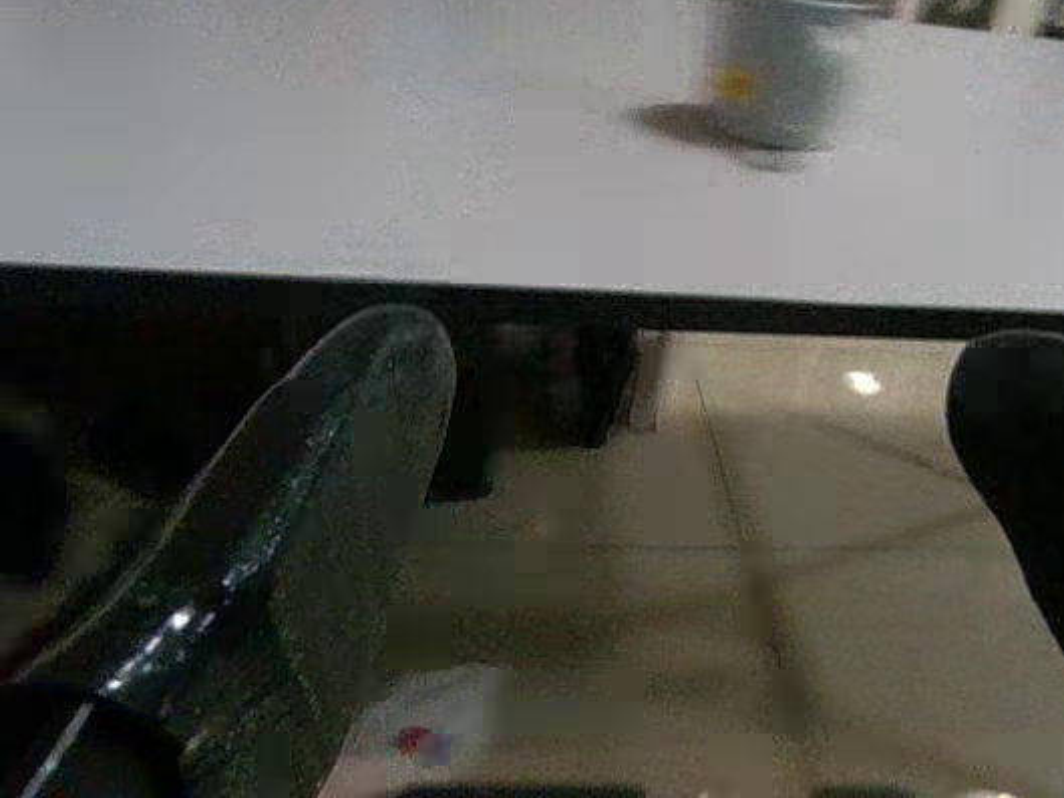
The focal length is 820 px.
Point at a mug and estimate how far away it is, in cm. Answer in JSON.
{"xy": [785, 45], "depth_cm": 42.2}
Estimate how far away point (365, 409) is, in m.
0.075
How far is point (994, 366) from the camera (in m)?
0.096
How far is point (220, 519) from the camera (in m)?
0.060
